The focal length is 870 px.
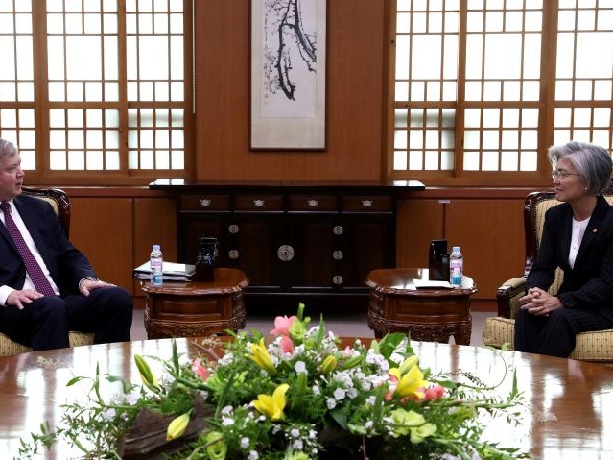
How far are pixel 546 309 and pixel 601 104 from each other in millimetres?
3540

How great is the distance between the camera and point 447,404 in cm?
181

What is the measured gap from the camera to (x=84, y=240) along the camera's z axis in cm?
673

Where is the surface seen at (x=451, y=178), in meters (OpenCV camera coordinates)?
(1.15, -0.41, 6.95)

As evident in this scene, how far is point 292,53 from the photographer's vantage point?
21.5ft

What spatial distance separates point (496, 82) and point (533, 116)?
0.41 m

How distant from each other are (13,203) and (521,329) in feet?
7.99

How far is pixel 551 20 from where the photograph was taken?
22.3ft

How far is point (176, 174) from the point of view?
6.98 m

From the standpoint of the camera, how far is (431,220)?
6708mm

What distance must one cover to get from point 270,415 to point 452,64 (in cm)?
563

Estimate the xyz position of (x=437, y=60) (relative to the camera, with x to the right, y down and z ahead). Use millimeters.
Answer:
(1041, -1337, 6928)

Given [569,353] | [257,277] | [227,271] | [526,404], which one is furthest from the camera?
[257,277]

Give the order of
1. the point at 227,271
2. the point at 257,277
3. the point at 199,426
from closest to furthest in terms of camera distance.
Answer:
the point at 199,426 < the point at 227,271 < the point at 257,277

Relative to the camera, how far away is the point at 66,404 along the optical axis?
2.12 meters

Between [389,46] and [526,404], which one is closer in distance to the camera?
[526,404]

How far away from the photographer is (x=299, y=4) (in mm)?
6513

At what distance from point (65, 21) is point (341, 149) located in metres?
2.40

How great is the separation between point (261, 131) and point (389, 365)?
4899 millimetres

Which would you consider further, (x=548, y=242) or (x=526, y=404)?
(x=548, y=242)

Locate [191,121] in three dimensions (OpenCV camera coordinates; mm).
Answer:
(-913, -860, 6914)

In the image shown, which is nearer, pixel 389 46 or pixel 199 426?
pixel 199 426

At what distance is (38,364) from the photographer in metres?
2.75
